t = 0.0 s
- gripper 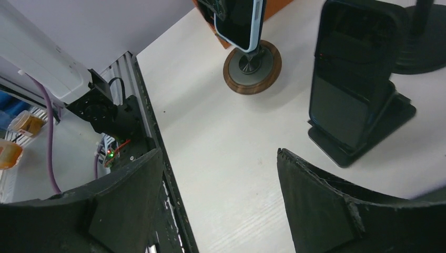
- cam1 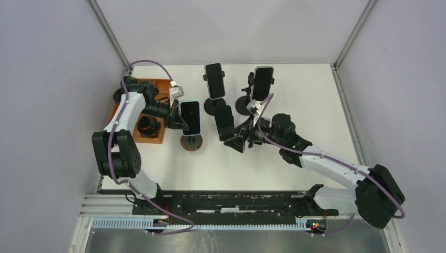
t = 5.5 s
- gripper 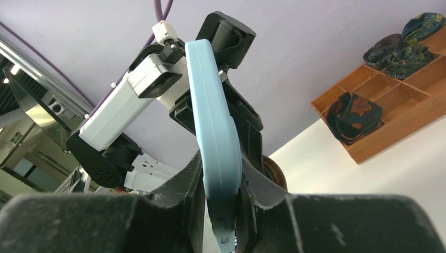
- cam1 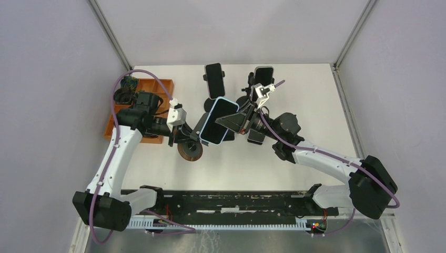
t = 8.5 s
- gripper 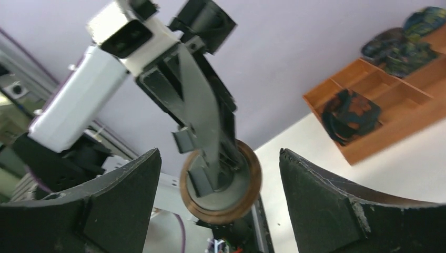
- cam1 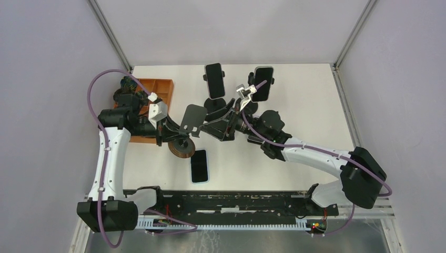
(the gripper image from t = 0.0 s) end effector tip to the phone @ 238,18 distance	0.18 m.
